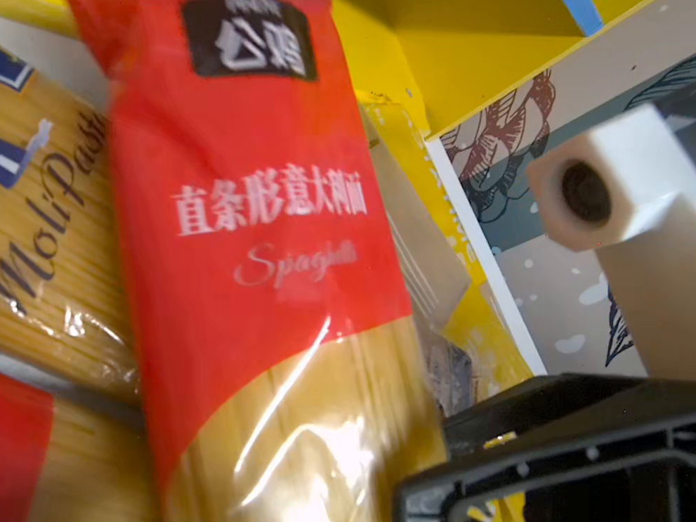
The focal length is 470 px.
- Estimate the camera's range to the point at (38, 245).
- ~107 millimetres.
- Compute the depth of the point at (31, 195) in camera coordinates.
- ~108 millimetres.
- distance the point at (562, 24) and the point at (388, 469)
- ~397 millimetres.
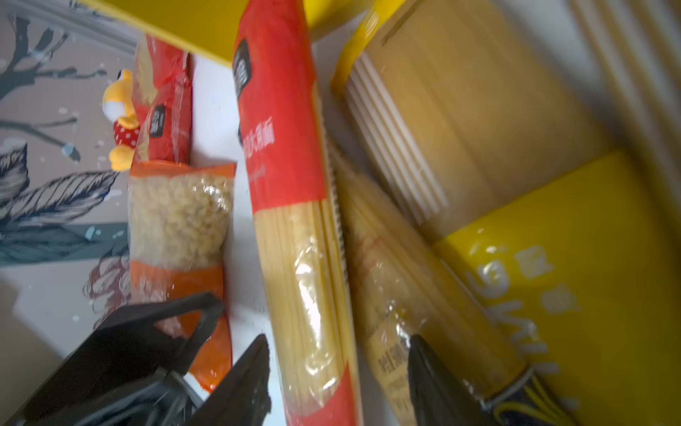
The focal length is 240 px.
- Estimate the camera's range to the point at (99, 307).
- ~599 millimetres.
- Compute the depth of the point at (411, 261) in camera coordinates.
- ~105 millimetres.
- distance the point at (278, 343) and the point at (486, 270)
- ~105 millimetres.
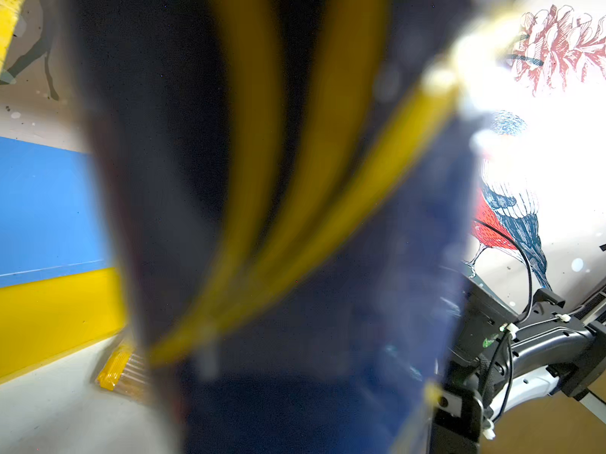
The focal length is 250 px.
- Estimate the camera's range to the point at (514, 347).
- ~299 millimetres.
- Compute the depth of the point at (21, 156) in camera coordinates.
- ~281 millimetres.
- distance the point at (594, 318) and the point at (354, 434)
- ~786 millimetres.
